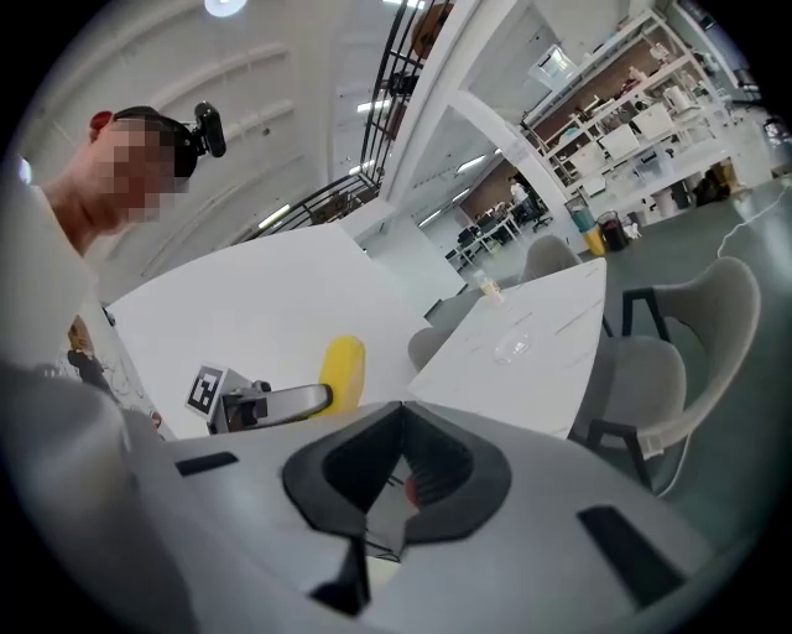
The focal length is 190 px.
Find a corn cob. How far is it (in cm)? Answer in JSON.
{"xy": [342, 370], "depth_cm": 19.1}
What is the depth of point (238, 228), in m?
4.267
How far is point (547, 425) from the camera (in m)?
0.280
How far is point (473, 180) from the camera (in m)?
4.951
